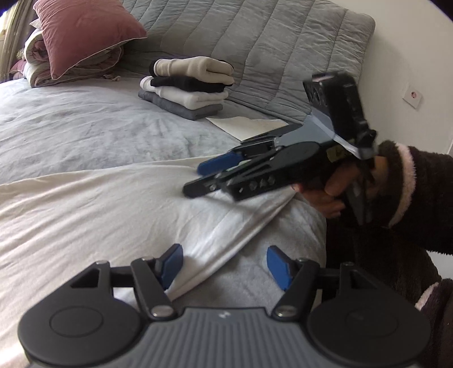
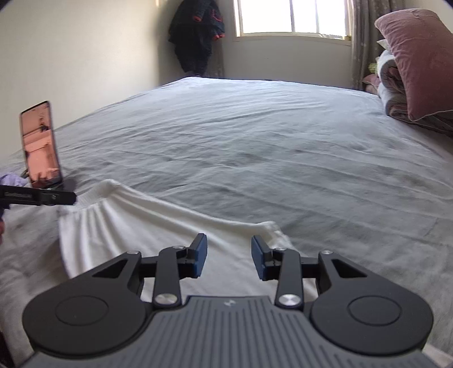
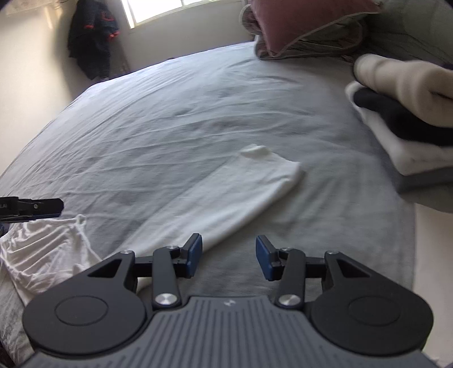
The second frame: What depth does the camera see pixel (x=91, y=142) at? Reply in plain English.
It's about 21.2 in away.
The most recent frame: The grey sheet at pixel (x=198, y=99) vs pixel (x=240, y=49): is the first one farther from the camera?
No.
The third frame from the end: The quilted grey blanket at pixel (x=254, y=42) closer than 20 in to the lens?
No.
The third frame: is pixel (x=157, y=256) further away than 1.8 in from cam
Yes.
